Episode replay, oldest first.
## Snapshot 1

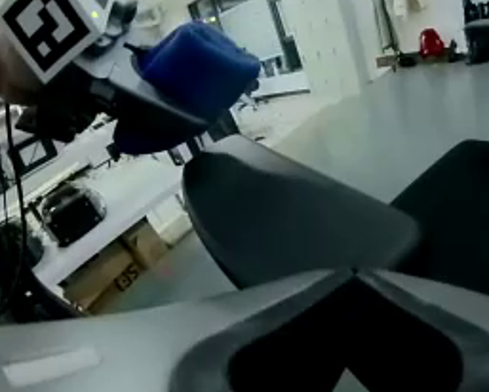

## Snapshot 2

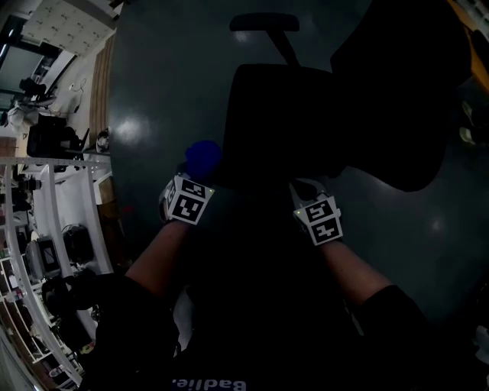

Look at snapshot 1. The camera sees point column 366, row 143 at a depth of 6 feet.
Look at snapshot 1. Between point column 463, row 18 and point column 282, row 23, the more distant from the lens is point column 282, row 23.
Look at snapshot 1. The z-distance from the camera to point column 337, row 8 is 10 feet.
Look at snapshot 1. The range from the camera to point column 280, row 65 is 17 feet.
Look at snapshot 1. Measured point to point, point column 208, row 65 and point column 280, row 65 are 18 feet apart.
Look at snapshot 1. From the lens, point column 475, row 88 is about 6 feet away.
